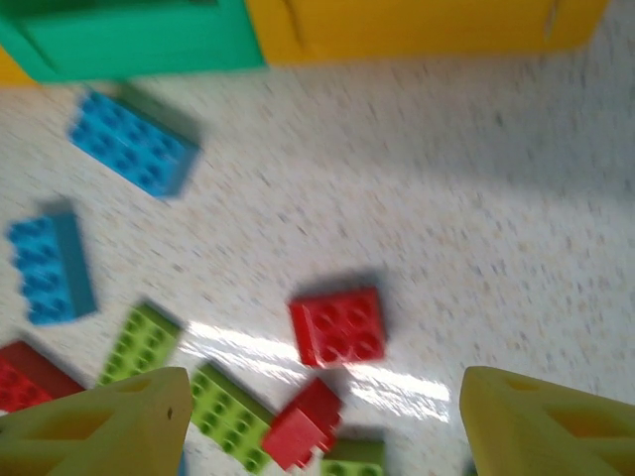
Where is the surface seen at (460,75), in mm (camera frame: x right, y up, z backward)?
(63, 74, -172)

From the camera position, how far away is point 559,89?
16.3 cm

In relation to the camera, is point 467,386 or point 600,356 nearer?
point 467,386

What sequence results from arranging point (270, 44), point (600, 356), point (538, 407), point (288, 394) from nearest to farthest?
point (538, 407) → point (270, 44) → point (600, 356) → point (288, 394)

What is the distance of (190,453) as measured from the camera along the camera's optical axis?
0.777 ft

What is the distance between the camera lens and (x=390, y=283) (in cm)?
19.2

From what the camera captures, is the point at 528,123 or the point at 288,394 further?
the point at 288,394

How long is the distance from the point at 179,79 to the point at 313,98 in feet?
0.247

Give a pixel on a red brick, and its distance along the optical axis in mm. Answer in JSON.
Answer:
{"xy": [338, 325], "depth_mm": 183}

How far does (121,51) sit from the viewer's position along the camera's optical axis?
0.170m

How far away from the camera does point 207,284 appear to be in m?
0.218

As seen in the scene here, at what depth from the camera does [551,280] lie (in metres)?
0.174

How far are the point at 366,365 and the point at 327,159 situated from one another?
0.352ft

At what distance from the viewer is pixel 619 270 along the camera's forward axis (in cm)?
16.7

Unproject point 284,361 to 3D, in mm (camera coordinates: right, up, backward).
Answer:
(-19, -66, -213)

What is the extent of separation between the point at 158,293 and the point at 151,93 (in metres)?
0.112

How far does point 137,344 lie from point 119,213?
7.7 centimetres

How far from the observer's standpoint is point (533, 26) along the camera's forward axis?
0.134 metres
